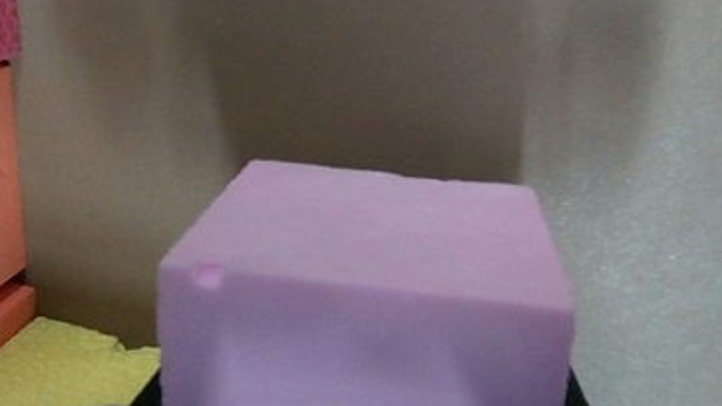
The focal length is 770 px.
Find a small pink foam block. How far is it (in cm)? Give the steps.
Position in the image: (368, 329)
Edges: (164, 365), (569, 365)
Span in pixels = 569 - 164 = 405 px
Actual span ≈ 6.0 cm
Depth = focal length * actual span / span in pixels = 770 * 6.0 / 405 = 11.4 cm
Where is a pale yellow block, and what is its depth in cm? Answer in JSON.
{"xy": [60, 369], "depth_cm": 20.4}
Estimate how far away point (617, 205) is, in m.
0.19
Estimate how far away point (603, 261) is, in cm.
19.2
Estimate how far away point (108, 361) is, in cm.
20.9
